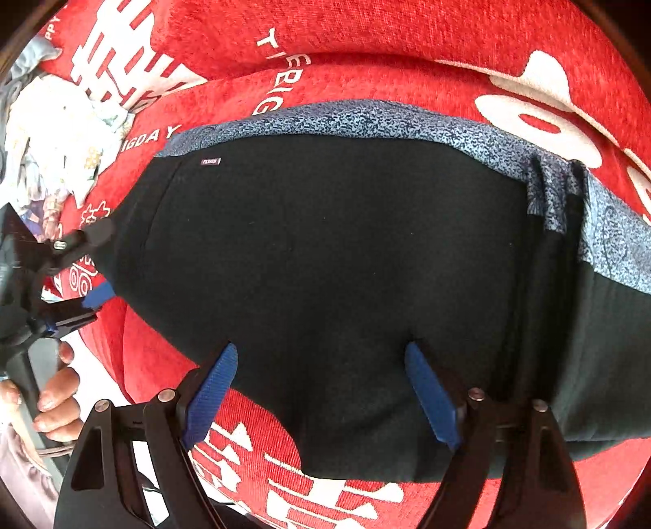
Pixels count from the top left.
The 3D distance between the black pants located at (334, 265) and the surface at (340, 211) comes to 3cm.
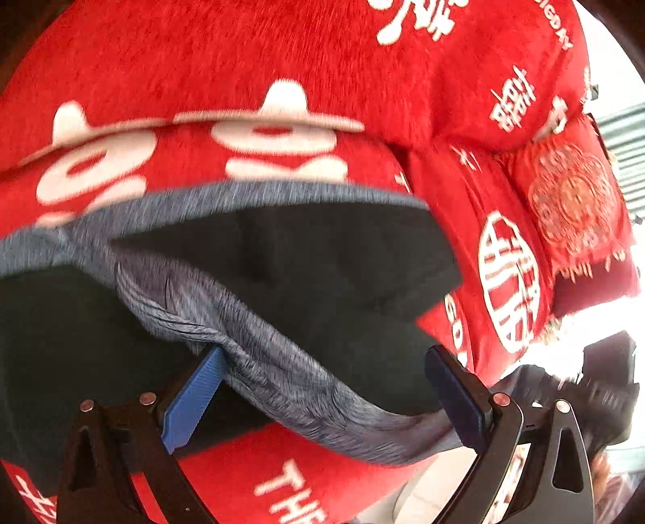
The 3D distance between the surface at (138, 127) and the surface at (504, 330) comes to 55cm.
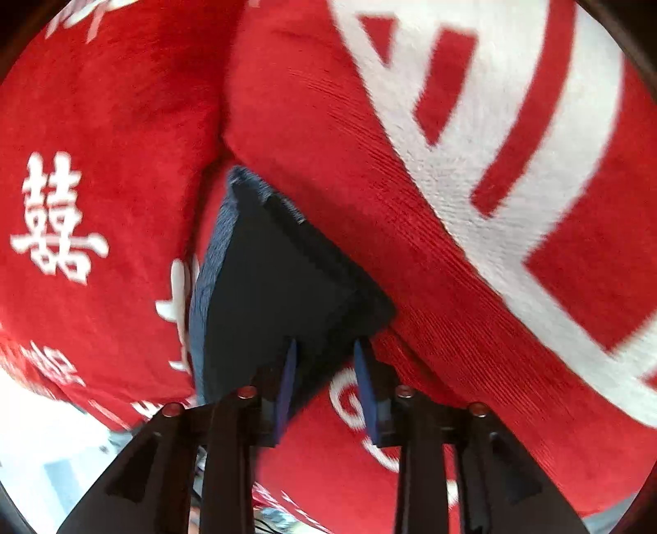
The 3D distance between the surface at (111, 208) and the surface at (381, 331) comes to 28cm.
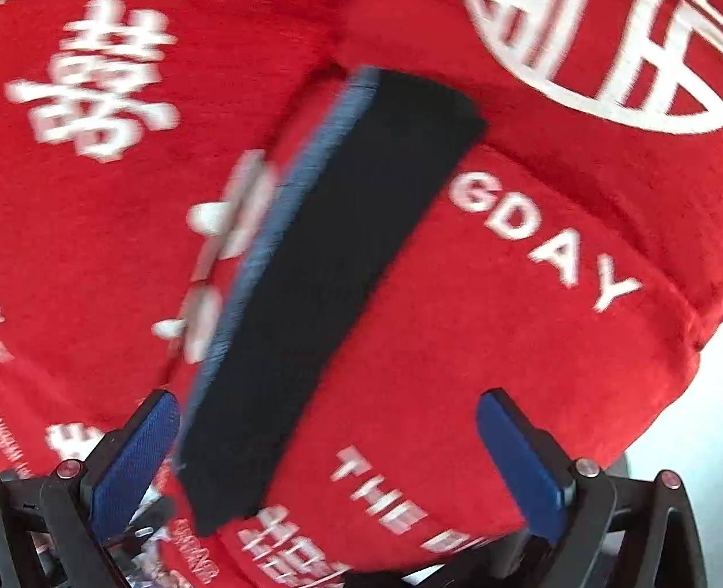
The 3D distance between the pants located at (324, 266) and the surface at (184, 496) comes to 56cm.
